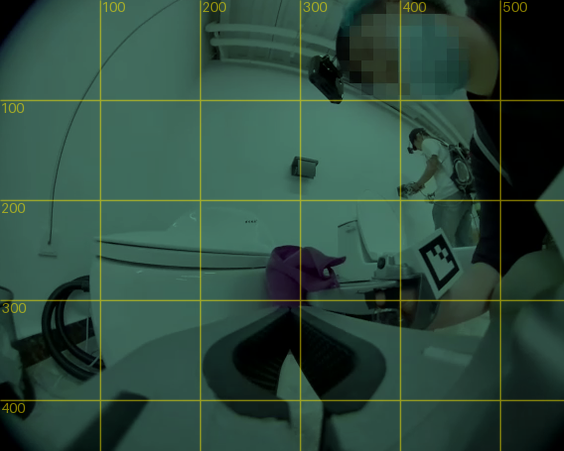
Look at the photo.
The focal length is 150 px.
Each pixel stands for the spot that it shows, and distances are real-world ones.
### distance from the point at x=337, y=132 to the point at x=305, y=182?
70.1 centimeters

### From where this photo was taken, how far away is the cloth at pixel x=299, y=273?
16.2 centimeters

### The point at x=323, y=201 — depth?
108.3 centimeters

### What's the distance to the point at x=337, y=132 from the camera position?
126.1 centimeters

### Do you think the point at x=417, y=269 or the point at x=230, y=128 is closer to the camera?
the point at x=417, y=269

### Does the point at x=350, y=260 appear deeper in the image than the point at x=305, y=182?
no

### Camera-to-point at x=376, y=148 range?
133.7 centimeters

